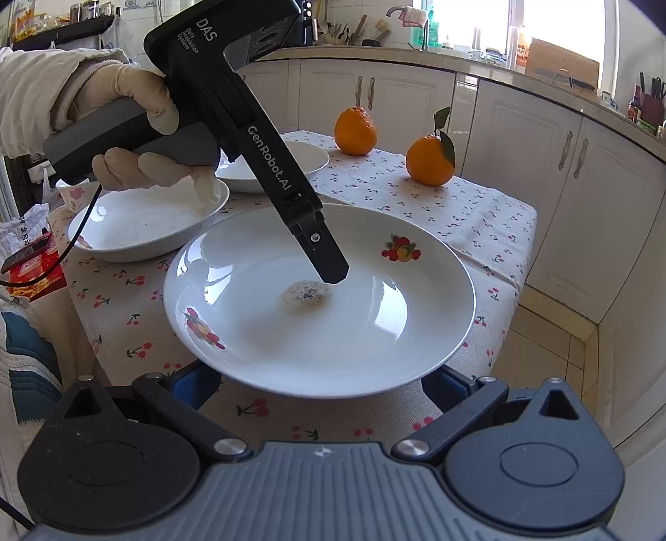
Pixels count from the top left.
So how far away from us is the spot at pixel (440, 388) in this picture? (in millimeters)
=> 109 mm
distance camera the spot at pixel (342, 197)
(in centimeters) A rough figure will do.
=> 39 cm
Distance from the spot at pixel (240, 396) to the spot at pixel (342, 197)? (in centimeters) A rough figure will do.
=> 29 cm
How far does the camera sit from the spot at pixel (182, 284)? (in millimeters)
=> 150 mm
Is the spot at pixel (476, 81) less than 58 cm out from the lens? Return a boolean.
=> false
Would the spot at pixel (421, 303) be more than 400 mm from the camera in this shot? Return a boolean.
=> false
